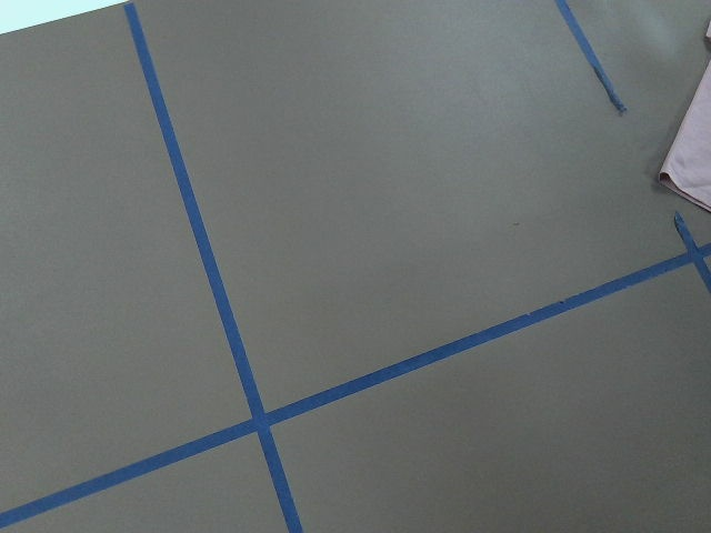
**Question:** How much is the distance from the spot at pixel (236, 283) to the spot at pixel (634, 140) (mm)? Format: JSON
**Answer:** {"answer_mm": 388}

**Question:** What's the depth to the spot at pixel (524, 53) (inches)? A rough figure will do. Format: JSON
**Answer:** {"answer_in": 20}

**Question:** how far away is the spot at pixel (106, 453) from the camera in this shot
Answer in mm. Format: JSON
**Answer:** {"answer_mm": 383}

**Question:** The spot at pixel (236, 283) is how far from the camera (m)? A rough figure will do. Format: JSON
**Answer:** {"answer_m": 0.42}

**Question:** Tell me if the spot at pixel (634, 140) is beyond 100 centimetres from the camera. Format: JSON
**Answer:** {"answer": false}

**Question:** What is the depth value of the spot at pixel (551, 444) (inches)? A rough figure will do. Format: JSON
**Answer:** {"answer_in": 16}

